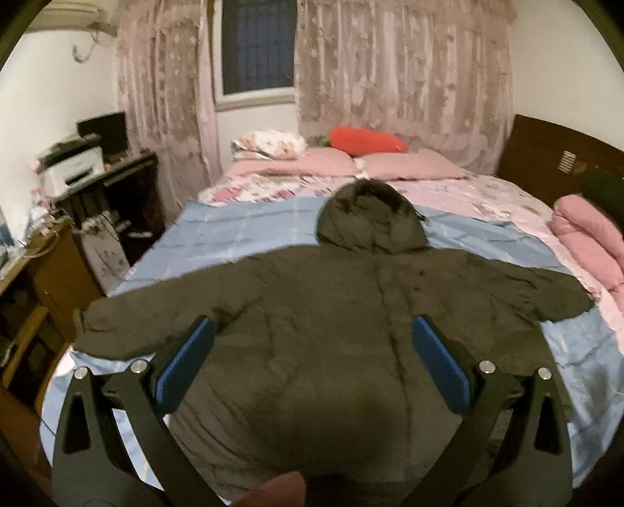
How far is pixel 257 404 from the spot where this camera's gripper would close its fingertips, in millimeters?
194

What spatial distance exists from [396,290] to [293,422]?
0.995 feet

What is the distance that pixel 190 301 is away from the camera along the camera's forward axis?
0.368m

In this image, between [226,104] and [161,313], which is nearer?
[161,313]

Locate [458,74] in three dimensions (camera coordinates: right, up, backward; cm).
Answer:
(100.1, 119.6, -108.8)

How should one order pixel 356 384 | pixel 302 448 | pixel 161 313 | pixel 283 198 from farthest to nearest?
pixel 283 198
pixel 161 313
pixel 356 384
pixel 302 448

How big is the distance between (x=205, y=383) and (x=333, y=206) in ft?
1.562

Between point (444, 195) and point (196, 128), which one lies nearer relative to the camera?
point (444, 195)

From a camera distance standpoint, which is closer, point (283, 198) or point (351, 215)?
point (351, 215)

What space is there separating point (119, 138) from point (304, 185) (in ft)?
5.215

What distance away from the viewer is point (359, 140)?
51.57 inches

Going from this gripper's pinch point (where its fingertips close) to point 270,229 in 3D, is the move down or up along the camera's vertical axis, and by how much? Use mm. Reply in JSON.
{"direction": "up", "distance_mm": 89}

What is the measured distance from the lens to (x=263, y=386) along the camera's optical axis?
0.847 ft

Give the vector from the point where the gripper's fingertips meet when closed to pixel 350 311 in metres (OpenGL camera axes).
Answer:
(0.063, -0.068, -0.257)

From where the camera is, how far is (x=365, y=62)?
1124 millimetres

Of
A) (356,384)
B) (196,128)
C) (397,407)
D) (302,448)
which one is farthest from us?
(196,128)

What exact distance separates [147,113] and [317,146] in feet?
4.250

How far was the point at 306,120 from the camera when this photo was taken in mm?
1345

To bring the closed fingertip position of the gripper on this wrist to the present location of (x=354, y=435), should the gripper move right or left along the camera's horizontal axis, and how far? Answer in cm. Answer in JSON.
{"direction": "right", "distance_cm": 4.7}

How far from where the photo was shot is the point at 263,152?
3.758ft

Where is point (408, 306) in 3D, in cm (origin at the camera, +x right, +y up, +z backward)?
(17.3, -10.4, -39.9)

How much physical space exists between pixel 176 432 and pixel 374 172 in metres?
1.181

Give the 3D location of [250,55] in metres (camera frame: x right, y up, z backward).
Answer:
(-0.418, 1.315, -1.197)

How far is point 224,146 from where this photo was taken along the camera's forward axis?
1.472 m

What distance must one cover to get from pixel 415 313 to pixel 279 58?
1657 millimetres

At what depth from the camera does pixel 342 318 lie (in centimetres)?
37.4

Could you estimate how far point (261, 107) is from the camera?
1.345m
